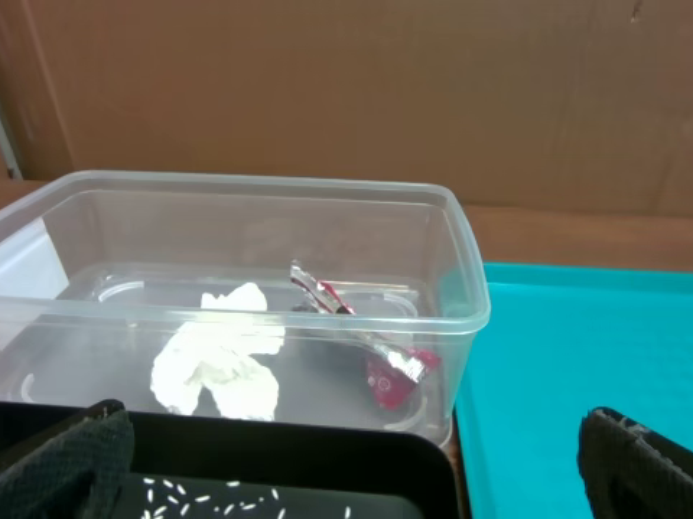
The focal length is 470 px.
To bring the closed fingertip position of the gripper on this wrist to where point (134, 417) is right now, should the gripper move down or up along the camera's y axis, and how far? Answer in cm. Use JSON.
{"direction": "down", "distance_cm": 5.1}

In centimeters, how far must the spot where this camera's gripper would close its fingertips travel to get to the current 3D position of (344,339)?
14.7

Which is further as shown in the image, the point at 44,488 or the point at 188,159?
the point at 188,159

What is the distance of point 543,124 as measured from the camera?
1.831ft

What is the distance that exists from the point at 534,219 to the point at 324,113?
293 mm

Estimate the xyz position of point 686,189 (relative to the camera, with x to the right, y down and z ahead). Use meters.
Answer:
(0.434, -0.089, 0.583)

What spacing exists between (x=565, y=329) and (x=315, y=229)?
22.7cm

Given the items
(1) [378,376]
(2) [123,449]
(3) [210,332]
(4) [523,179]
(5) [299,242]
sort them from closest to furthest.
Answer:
(2) [123,449] < (3) [210,332] < (1) [378,376] < (5) [299,242] < (4) [523,179]

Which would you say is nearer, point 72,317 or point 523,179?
point 72,317

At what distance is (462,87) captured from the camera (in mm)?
546

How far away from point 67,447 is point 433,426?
249 mm

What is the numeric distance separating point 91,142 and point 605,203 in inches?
27.23

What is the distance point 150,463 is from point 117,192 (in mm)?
229

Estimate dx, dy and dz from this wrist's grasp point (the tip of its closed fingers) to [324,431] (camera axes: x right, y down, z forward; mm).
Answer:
(-13, 57, 151)

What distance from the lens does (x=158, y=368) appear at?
0.923 feet

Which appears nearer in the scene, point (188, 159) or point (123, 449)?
point (123, 449)

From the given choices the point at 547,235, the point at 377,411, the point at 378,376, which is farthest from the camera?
the point at 547,235

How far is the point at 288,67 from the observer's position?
0.556 m

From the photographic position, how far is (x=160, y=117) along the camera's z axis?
24.00 inches

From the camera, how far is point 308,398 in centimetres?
30.9

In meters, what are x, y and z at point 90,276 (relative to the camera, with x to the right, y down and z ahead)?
(-0.221, 0.014, 0.409)

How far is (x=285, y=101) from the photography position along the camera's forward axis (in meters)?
0.579

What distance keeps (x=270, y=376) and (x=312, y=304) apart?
7.0 cm

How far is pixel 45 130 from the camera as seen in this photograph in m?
0.648

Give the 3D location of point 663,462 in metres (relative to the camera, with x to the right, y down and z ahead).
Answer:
(0.049, 0.031, 0.070)

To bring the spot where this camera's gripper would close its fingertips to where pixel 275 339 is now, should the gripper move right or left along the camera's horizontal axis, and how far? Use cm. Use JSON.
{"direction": "left", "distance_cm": 3.9}

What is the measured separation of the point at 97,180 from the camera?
38.9 centimetres
